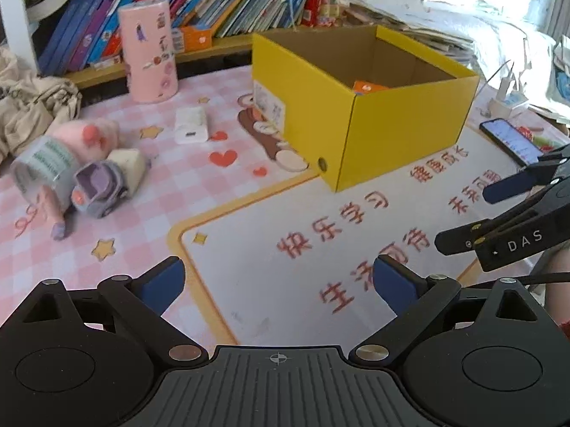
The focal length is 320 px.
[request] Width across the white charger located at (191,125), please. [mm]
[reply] 44 millimeters
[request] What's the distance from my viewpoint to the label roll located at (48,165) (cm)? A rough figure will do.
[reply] 25 centimeters
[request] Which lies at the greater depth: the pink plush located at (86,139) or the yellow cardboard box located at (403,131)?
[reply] the yellow cardboard box
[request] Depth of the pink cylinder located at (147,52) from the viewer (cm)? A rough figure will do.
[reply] 43 centimeters
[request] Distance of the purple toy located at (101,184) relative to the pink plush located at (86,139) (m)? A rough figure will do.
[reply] 0.06 meters
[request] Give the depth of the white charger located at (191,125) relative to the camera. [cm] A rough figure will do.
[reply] 39 centimeters
